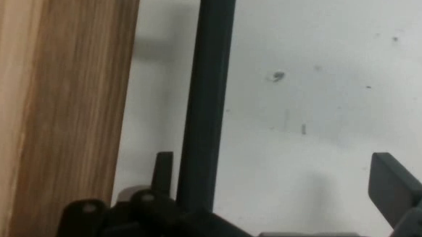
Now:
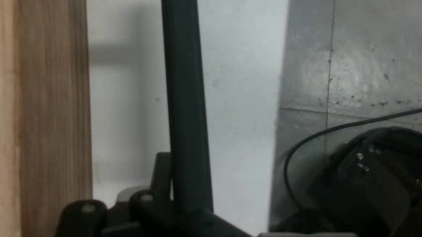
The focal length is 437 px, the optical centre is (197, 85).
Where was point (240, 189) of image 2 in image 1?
out of view
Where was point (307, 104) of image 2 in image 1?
out of view
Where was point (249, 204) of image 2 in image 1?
out of view
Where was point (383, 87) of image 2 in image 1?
out of view
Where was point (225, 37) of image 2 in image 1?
out of view
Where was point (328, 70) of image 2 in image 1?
out of view
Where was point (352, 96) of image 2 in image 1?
out of view
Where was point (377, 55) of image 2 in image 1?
out of view
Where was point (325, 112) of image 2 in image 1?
out of view
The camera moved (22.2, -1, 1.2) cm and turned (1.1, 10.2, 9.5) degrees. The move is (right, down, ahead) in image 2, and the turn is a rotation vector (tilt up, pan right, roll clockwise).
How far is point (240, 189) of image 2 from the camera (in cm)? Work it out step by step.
Match in image 1: out of view, so can't triangulate
Estimated depth ~ 24.0 cm
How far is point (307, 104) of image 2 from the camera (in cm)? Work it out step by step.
Match in image 1: out of view, so can't triangulate
Estimated depth ~ 81.9 cm
